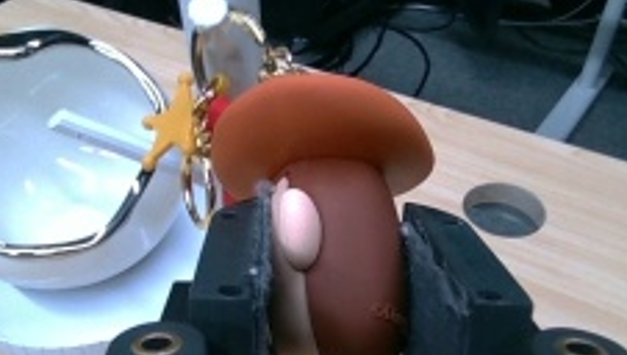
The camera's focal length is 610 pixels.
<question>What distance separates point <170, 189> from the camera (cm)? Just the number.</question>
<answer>30.3</answer>
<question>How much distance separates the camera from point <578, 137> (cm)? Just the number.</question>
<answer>151.4</answer>
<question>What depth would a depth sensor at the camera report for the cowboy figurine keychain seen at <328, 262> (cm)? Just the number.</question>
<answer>9.1</answer>
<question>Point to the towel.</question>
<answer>no towel visible</answer>
